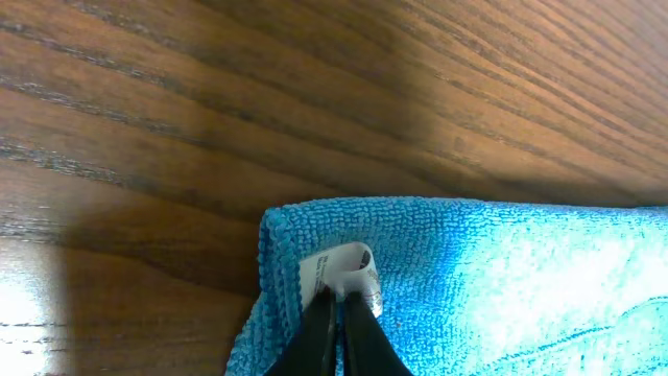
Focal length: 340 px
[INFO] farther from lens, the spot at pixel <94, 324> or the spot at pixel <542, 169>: The spot at pixel <542, 169>.
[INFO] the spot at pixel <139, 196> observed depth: 7.7 centimeters.
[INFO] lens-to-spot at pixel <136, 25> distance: 7.4 centimeters.
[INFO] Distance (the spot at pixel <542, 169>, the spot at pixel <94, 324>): 16.1 centimeters.
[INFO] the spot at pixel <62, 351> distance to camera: 7.4 centimeters.
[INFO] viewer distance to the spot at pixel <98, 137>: 7.3 centimeters.
